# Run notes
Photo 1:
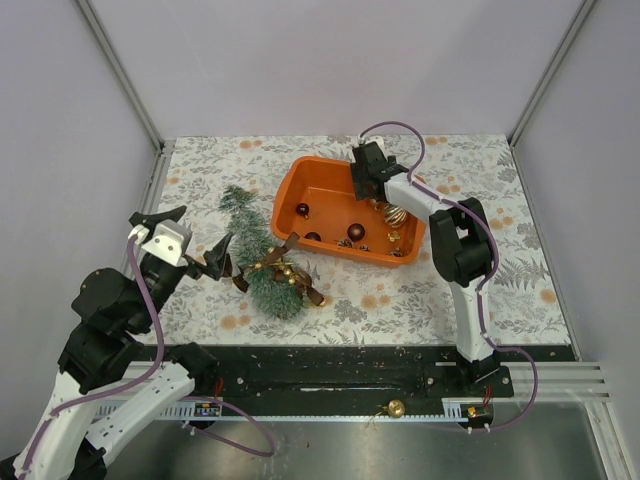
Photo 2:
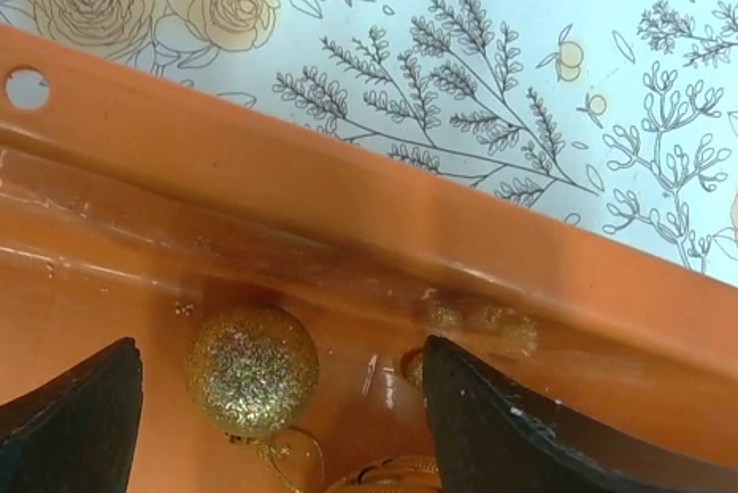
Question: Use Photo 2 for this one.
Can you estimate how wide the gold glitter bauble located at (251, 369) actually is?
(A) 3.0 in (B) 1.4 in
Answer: B

